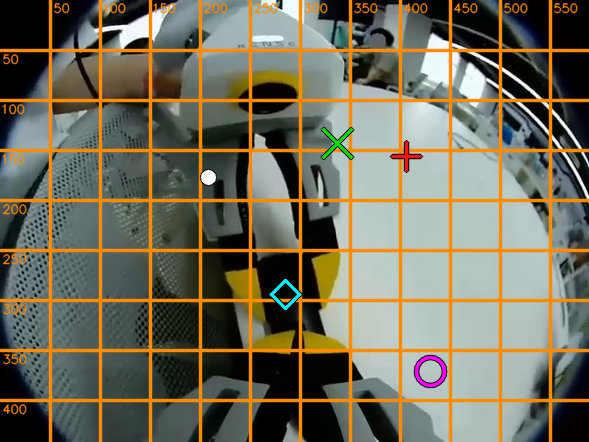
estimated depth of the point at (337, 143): 287 mm
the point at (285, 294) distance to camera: 128 mm
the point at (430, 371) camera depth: 116 mm
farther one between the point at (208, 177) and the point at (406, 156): The point at (406, 156)
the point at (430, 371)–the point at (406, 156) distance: 332 mm
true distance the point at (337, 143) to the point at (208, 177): 252 mm
